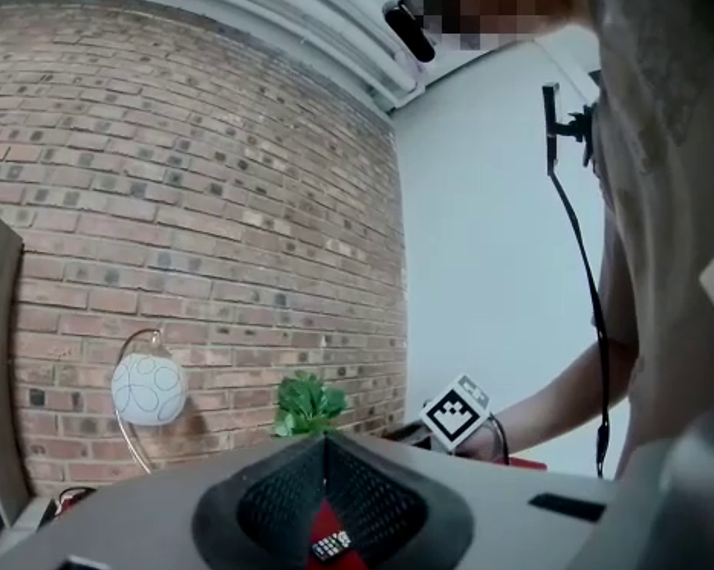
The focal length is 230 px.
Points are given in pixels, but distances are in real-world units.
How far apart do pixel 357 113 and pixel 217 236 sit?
1.150 meters

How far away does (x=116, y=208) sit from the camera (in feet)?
1.243

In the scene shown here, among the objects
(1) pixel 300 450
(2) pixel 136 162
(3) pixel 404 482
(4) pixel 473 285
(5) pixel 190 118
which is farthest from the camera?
(4) pixel 473 285

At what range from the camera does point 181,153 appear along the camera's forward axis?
0.516 meters

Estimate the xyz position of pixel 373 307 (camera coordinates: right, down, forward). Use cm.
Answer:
(7.4, 9.9, 99.9)

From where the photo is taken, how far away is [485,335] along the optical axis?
93.5 cm

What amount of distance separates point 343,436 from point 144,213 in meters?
0.676

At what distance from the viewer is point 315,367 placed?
729 millimetres

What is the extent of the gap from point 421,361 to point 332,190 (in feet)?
2.897

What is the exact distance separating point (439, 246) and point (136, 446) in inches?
54.33

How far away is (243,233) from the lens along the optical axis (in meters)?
0.628

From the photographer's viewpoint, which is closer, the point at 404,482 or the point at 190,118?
the point at 404,482

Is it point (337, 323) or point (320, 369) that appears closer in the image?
point (320, 369)

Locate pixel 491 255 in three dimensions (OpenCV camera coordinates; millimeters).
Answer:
(602, -139, 992)

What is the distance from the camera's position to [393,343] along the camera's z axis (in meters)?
1.064

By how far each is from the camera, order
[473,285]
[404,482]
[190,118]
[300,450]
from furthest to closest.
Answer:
[473,285] > [190,118] > [300,450] > [404,482]

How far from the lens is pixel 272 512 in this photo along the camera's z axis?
5.2 cm

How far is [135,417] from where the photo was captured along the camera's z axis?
0.704ft

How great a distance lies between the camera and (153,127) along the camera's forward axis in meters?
0.458

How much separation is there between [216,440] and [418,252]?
118.9 cm

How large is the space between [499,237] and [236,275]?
1.068 meters

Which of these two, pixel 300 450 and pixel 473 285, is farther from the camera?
pixel 473 285

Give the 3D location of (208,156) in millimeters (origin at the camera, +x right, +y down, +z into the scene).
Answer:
(-432, -410, 578)
